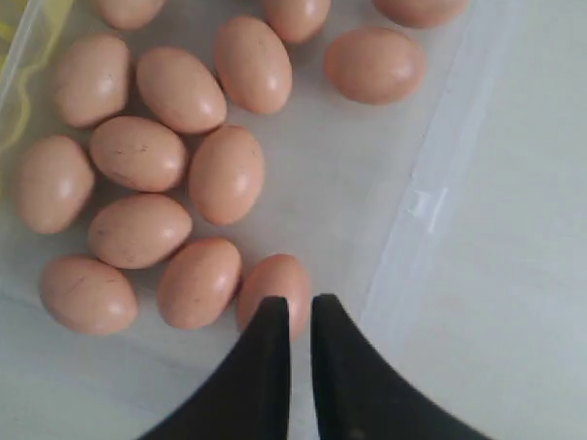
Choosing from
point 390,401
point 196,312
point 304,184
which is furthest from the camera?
point 304,184

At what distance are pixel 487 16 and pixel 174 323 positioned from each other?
0.914 ft

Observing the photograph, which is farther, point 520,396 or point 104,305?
point 520,396

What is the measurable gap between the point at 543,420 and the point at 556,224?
128 millimetres

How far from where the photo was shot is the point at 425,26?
27.7cm

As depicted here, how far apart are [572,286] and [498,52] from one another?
0.16 m

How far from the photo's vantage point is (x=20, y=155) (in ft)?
0.93

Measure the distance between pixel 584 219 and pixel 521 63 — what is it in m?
0.11

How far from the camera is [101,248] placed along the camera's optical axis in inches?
10.50

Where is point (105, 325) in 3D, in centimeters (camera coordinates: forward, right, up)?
(27.3, -10.6, -5.9)

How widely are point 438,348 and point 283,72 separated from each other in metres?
0.20

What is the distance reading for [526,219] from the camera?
316mm

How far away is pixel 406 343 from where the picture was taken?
0.32m

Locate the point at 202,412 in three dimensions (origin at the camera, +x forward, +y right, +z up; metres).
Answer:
(0.071, -0.013, -0.028)

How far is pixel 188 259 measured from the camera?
0.27 metres

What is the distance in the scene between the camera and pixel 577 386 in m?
0.32

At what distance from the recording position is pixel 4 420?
1.046ft

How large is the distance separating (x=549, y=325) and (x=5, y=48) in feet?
1.24

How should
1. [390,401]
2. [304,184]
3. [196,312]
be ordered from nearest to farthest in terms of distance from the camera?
[390,401]
[196,312]
[304,184]

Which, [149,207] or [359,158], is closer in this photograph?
[149,207]

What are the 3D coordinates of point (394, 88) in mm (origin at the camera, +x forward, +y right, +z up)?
(267, 57, 74)

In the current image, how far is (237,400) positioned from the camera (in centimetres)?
7.5

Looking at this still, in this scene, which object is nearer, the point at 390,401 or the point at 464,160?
the point at 390,401
